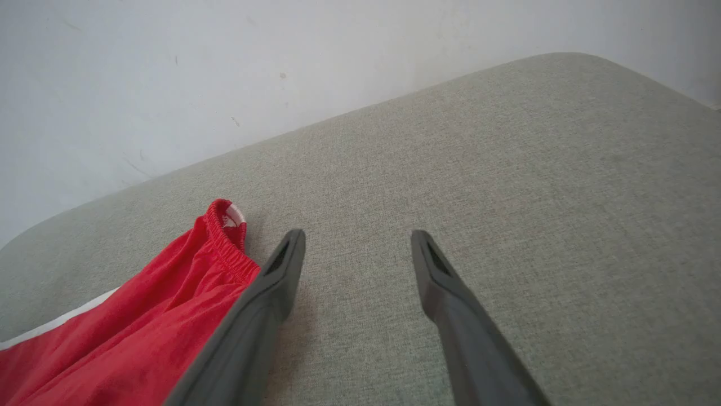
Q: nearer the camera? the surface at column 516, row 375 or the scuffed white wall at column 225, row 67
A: Closer: the surface at column 516, row 375
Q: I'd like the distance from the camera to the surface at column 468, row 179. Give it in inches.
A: 9.0 inches from the camera.
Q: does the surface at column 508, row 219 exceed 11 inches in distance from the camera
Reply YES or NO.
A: NO
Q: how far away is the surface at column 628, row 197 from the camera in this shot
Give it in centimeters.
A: I'd estimate 18.4 centimeters.
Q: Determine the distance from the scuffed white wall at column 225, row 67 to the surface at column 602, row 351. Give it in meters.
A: It comes to 0.564 meters.
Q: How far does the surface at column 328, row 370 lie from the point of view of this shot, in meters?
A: About 0.160 meters.
